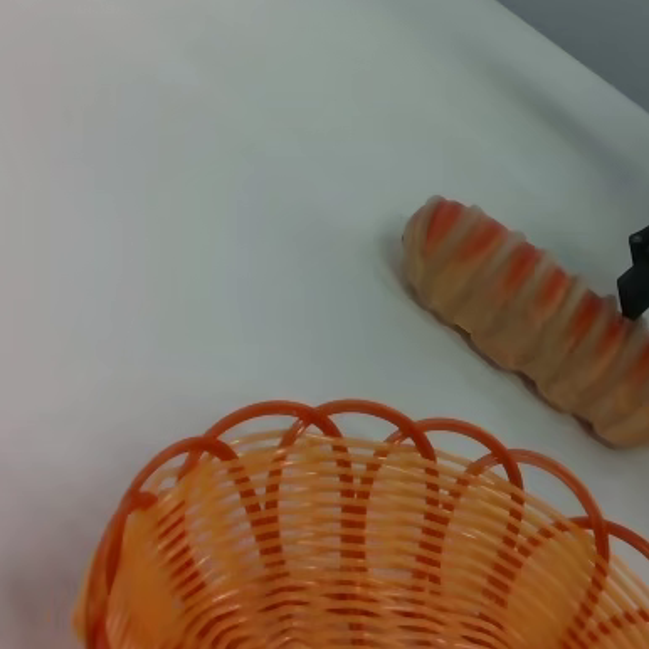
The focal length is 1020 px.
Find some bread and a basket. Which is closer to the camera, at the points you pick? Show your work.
Bread: at (596, 364), depth ≈ 39.8 cm
Basket: at (300, 550), depth ≈ 27.1 cm
Compare the depths: 27.1 < 39.8
Closer to the camera: basket
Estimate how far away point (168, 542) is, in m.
0.244
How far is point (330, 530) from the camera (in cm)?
27.7
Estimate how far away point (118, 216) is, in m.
0.362
